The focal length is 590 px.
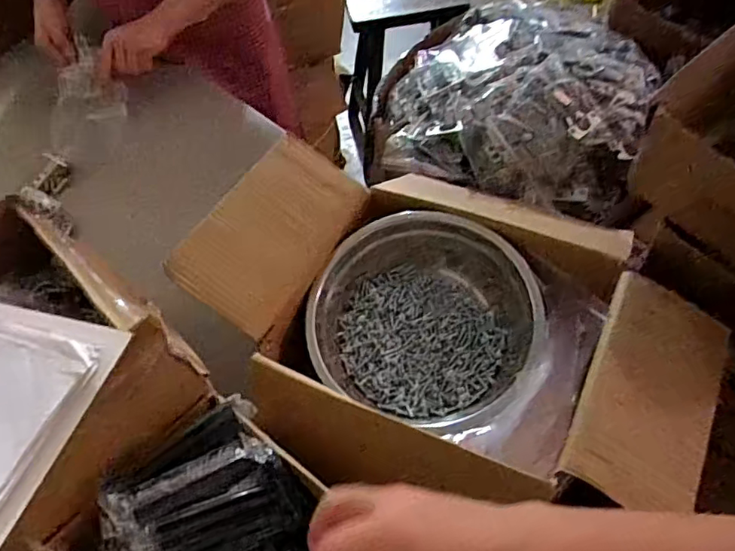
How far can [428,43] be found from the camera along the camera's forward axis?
41.20 inches

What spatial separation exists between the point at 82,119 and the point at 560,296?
84.6 cm

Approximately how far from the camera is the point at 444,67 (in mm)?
919

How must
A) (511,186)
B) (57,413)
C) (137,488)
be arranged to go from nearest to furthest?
(57,413), (137,488), (511,186)

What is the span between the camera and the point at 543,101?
81.4cm

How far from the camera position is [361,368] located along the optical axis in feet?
2.180

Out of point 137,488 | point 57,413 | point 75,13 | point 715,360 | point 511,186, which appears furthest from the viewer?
point 75,13

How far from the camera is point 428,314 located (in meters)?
0.704

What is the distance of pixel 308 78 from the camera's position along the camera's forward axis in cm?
186.4

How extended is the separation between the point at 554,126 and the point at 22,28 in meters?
1.048

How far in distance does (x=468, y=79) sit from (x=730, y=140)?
0.353 meters

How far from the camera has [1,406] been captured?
0.428m

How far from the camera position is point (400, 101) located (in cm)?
92.1

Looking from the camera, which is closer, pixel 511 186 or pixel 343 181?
pixel 343 181

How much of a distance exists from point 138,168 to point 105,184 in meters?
0.058

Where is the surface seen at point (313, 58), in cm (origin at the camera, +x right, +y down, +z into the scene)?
(-16.6, -66.9, 183.2)

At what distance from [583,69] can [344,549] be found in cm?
81.7

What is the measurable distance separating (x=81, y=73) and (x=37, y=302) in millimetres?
602

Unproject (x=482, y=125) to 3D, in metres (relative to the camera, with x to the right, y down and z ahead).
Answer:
(0.158, -0.207, 0.818)

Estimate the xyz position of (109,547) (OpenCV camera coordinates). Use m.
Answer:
(-0.204, 0.216, 0.471)

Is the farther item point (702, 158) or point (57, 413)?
point (702, 158)

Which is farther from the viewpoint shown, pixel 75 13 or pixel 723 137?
pixel 75 13

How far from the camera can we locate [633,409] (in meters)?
0.527
